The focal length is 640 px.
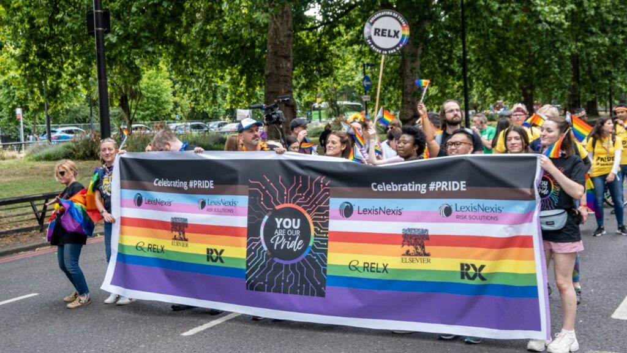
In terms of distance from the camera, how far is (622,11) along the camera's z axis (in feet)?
115

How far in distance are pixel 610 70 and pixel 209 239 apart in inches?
1479

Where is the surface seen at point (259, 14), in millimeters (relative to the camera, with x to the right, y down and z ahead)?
(-1110, -3354, 13195)

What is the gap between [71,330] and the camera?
5996 mm

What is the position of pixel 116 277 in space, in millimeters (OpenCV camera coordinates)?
(-2080, 1061, 6711)

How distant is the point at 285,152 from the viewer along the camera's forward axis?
232 inches

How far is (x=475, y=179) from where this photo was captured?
5.06 m

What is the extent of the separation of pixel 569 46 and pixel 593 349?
93.6 feet

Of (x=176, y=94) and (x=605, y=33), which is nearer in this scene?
(x=176, y=94)

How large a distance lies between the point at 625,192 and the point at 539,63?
1998 centimetres

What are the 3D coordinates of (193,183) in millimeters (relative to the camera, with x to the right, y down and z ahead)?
(-1193, 70, 6348)

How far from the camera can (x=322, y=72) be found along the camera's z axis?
25.6 metres

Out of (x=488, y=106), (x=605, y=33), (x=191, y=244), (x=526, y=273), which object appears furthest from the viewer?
(x=488, y=106)

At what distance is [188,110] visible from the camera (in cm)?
6750

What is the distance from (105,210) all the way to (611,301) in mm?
5334

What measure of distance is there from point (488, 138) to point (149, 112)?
53250 mm

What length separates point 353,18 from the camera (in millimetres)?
24062

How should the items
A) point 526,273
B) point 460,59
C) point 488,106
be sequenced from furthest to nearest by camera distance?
point 488,106 > point 460,59 > point 526,273

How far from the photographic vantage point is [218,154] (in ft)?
20.5

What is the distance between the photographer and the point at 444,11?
2227cm

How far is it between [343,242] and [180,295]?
1.82m

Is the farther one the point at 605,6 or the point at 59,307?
the point at 605,6

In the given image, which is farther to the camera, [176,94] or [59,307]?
[176,94]
